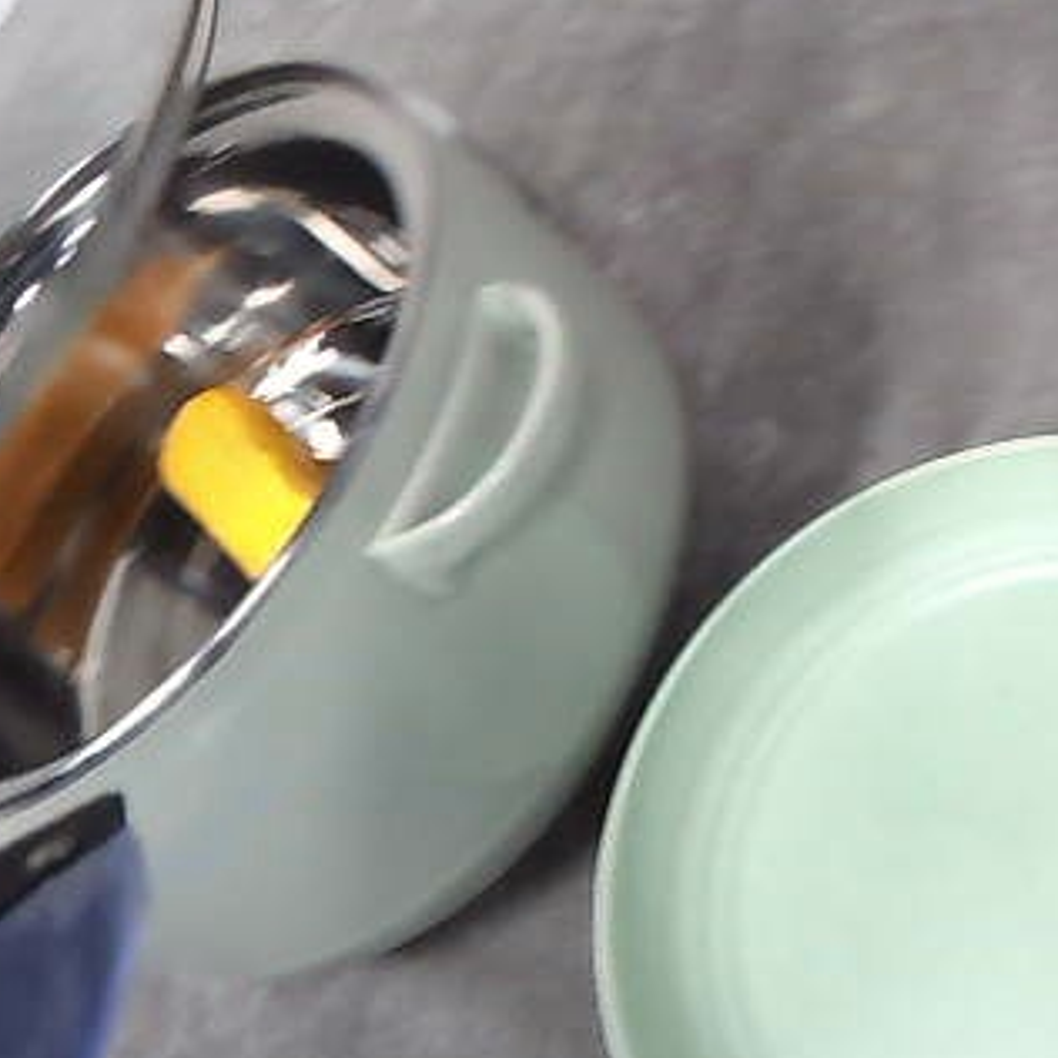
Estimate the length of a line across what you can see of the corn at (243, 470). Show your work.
Physical span ~ 3.8 cm
Endpoints: (196, 518), (286, 428)
Span in the image = sqrt((286 - 196)**2 + (518 - 428)**2) = 127 px
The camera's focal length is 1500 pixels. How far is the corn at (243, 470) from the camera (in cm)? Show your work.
Distance from the camera = focal length * physical span / span in the image = 1500 * 3.8 / 127 = 44.9 cm
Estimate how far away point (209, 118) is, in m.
0.443
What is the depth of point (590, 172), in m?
0.560
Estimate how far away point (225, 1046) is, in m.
0.450
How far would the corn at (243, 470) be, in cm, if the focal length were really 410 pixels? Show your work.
Distance from the camera = focal length * physical span / span in the image = 410 * 3.8 / 127 = 12.3 cm
